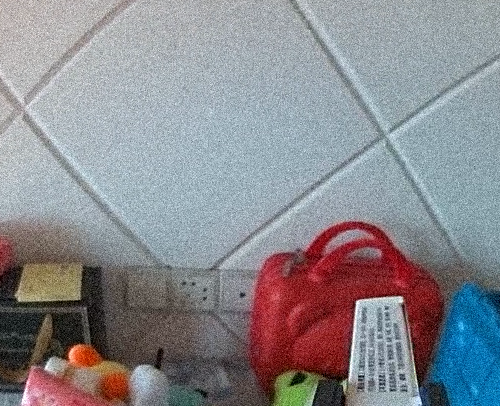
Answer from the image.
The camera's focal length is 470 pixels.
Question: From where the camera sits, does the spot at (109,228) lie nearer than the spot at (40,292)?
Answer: No

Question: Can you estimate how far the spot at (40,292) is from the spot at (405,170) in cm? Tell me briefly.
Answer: That's roughly 63 centimetres.

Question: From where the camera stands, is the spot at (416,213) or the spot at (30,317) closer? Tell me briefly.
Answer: Should be the spot at (30,317).

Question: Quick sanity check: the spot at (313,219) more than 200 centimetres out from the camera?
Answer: No

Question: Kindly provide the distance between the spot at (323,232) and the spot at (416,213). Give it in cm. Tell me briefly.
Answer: Roughly 20 centimetres in a straight line.

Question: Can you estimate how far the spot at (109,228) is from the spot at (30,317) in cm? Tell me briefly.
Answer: Straight line: 20 centimetres.

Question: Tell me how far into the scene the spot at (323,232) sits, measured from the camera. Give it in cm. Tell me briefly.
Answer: Depth: 74 centimetres.

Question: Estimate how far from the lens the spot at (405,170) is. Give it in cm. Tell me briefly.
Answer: The depth is 78 centimetres.

